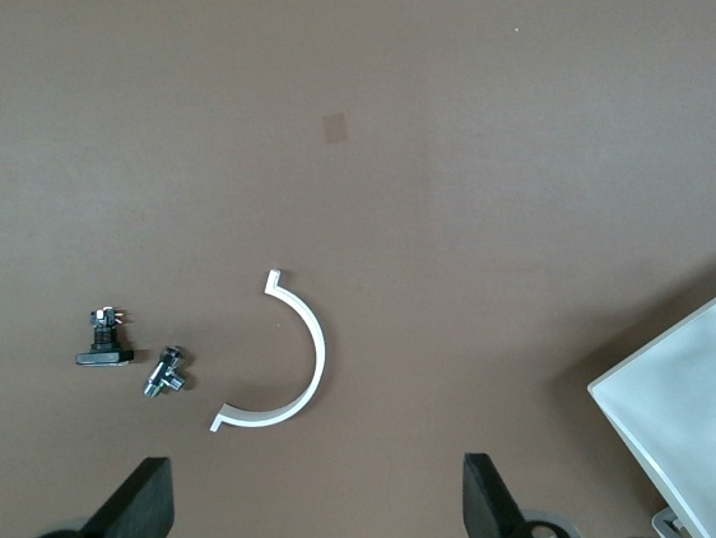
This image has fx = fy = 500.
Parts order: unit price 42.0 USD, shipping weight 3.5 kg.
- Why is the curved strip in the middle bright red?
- It isn't red; it's white.
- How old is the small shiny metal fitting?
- The photo can't show how old the metal fitting is.
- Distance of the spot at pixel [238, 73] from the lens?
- 20.8 inches
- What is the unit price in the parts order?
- 42.0 USD
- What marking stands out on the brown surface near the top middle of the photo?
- A small, slightly darker brown square patch
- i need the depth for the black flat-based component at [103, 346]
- 21.3 inches
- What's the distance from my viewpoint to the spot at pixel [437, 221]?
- 21.2 inches
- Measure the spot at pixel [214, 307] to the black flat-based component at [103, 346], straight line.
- 5.1 inches
